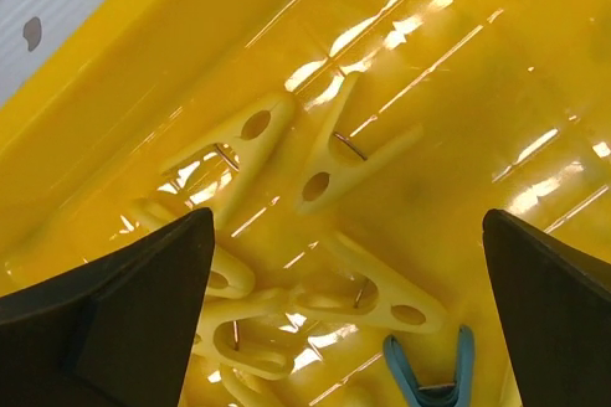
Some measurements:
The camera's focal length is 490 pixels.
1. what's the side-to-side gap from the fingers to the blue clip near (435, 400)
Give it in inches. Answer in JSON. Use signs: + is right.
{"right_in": 1.3}
